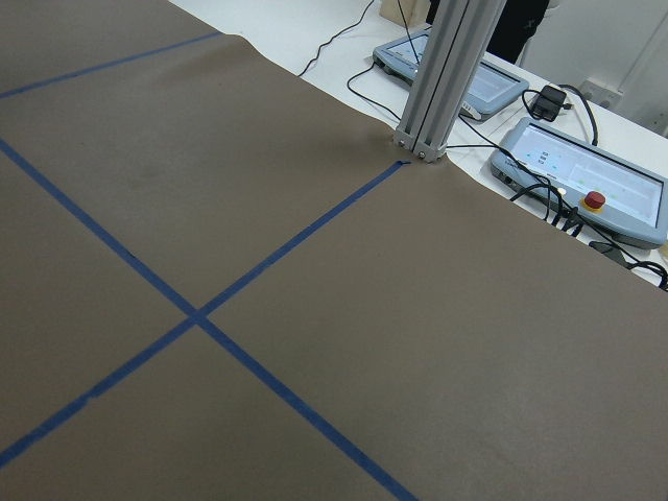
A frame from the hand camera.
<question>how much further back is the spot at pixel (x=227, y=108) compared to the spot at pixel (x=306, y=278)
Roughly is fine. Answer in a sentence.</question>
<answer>It's 18 cm deeper.</answer>
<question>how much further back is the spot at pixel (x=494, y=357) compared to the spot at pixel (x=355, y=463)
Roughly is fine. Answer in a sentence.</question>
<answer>It's 9 cm deeper.</answer>
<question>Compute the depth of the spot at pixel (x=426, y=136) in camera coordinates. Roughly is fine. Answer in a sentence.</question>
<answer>It's 63 cm away.</answer>
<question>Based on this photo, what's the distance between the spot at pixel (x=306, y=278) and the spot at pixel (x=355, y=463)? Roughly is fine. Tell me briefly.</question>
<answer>18 cm or so.</answer>
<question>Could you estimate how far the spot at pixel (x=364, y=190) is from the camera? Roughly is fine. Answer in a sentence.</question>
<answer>The camera is 58 cm from the spot at pixel (x=364, y=190).</answer>
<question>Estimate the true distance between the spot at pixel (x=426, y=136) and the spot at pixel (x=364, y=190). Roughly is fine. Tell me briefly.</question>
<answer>Just about 12 cm.</answer>
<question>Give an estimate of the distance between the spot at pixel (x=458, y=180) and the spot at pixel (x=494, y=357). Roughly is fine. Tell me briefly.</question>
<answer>Close to 27 cm.</answer>
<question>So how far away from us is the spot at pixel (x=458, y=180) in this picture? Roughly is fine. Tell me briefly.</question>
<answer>About 63 cm.</answer>
